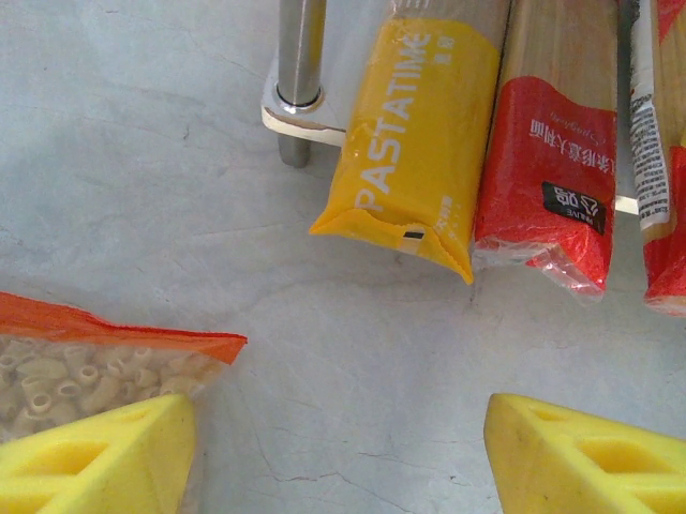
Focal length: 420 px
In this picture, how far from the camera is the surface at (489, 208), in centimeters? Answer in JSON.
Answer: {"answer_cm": 21.0}
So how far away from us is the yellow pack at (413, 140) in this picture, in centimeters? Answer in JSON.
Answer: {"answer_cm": 21.2}
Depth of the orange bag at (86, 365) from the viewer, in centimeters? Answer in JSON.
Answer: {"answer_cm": 20.5}
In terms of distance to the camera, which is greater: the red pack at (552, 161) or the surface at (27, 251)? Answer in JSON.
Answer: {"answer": "surface at (27, 251)"}
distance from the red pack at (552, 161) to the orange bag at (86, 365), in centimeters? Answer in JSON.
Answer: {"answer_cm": 25.9}
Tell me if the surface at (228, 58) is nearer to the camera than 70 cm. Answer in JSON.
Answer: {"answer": true}
